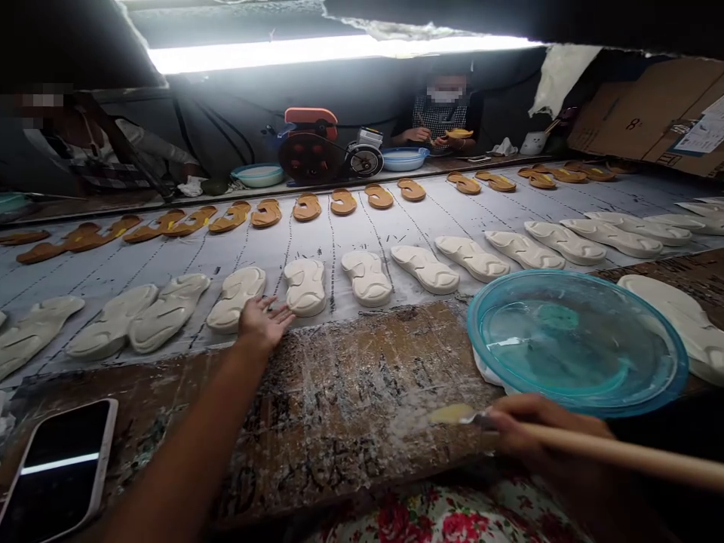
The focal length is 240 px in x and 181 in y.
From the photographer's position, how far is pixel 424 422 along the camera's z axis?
285 mm

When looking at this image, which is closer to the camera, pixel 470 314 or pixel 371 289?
pixel 470 314

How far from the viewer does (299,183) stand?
3.292 feet

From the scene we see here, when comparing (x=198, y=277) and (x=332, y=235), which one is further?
(x=332, y=235)

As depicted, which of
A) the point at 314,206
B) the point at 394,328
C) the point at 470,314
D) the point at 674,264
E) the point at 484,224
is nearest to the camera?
the point at 470,314

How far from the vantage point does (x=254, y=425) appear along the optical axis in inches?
12.28

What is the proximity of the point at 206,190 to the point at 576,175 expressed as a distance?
153.4cm

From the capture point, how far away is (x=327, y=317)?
475mm

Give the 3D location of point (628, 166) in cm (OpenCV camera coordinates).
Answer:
(111.3, -58.3, 93.8)

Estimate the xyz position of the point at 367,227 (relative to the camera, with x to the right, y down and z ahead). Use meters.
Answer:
(0.018, -0.179, 0.747)

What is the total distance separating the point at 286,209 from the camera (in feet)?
2.934

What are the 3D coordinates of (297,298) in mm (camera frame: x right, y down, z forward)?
(-127, 71, 483)

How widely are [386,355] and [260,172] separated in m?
1.144

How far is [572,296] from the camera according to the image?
13.67 inches

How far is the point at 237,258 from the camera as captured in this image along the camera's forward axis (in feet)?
2.244

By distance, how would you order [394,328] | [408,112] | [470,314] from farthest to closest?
[408,112]
[394,328]
[470,314]

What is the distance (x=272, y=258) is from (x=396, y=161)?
818 millimetres

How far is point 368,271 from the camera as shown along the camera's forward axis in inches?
21.11

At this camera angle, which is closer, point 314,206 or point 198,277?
point 198,277

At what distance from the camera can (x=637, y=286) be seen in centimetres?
40.9

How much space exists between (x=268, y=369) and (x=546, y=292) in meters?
0.459

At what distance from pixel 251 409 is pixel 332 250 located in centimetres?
46.7

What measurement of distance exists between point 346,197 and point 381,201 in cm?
15.0
